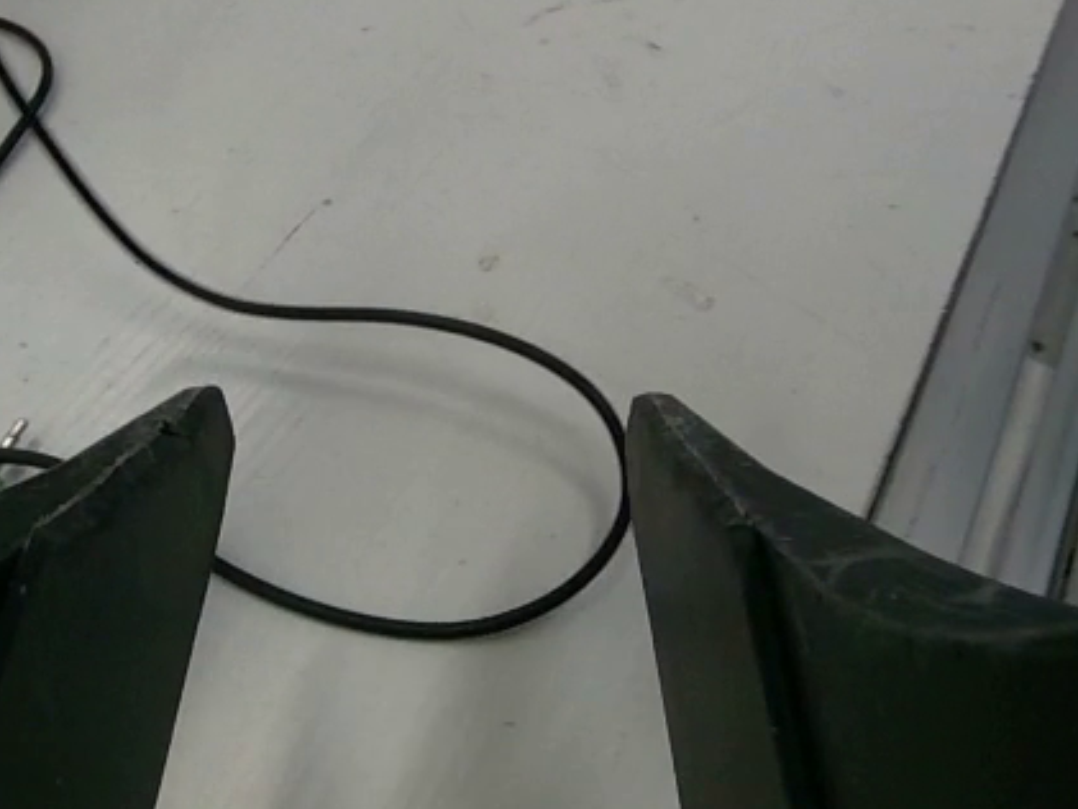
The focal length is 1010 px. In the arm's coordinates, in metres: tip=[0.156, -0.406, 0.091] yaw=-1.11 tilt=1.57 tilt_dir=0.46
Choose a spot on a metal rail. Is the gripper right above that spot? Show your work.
Metal rail: at (1056, 264)
Going straight down, the gripper lands at: (426, 612)
Offset right in the image ≈ 0.167 m
Offset up in the image ≈ 0.096 m
Image right, in the arm's axes = (cos(yaw), sin(yaw)) = (cos(-1.11), sin(-1.11)) = (0.445, -0.896)
Image up, in the arm's axes = (-sin(yaw), cos(yaw)) = (0.896, 0.445)
Move = offset right · image right + offset up · image up = 0.167 · (0.445, -0.896) + 0.096 · (0.896, 0.445) = (0.160, -0.107) m
Goal = tip + move = (0.156, -0.406) + (0.160, -0.107) = (0.316, -0.513) m
Distance to move = √(0.160² + (-0.107)²) = 0.192 m
Lined up (within 0.02 m)? 0.192 ≥ 0.02, so no
